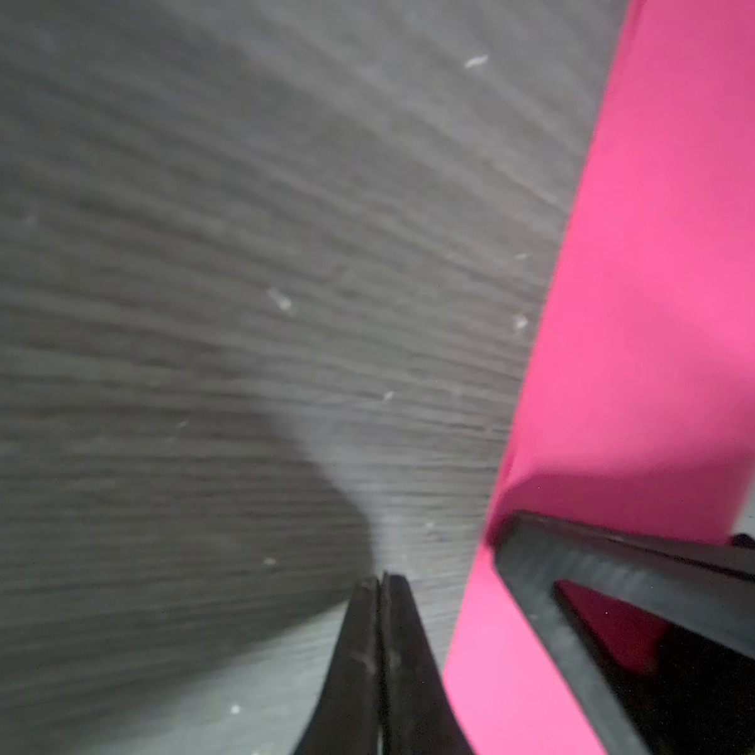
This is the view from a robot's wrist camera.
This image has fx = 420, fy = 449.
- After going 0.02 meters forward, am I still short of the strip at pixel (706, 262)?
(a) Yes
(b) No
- (a)
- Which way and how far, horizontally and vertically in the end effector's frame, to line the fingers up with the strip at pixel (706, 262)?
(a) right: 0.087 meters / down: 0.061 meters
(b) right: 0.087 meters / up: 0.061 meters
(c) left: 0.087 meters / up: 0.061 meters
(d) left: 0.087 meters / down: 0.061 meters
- (b)
